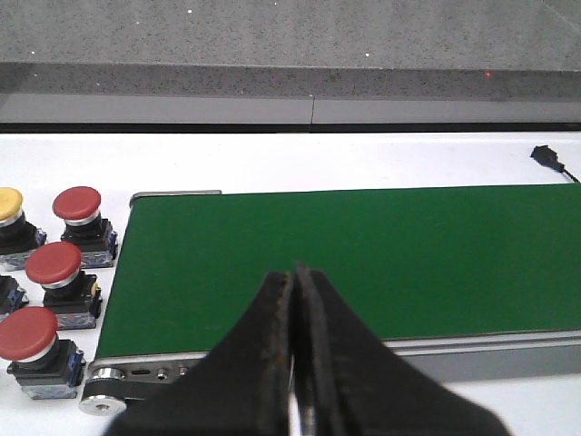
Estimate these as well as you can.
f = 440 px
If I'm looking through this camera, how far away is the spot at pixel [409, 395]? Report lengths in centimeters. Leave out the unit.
6.3

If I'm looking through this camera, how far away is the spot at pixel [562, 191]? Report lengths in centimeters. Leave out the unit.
42.0

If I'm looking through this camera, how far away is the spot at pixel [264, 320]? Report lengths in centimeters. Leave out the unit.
8.9

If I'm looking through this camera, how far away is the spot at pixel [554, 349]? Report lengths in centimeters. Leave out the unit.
32.8

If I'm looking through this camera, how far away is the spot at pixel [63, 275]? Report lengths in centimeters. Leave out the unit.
32.5

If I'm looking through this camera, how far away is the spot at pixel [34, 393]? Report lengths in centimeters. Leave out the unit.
32.5

